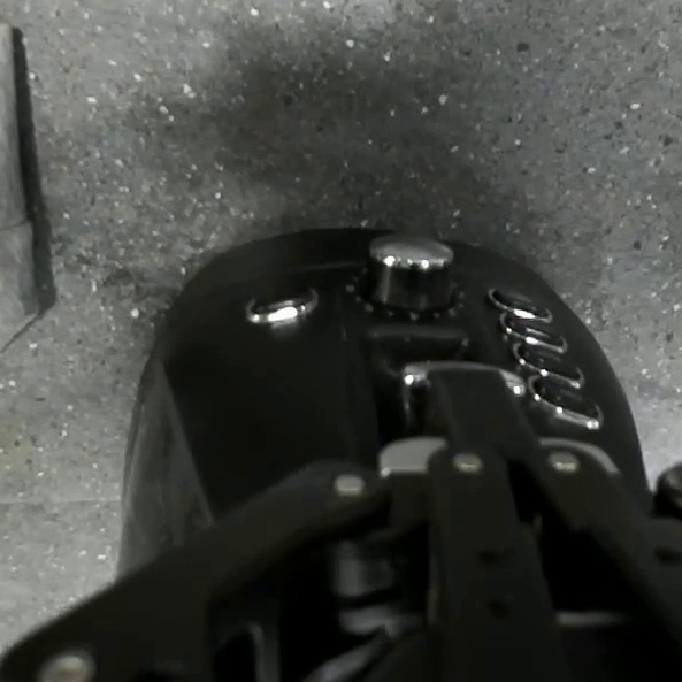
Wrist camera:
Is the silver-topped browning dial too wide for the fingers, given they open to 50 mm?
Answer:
No
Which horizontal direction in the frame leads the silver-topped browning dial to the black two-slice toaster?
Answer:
Left
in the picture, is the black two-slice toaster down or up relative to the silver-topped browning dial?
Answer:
Down
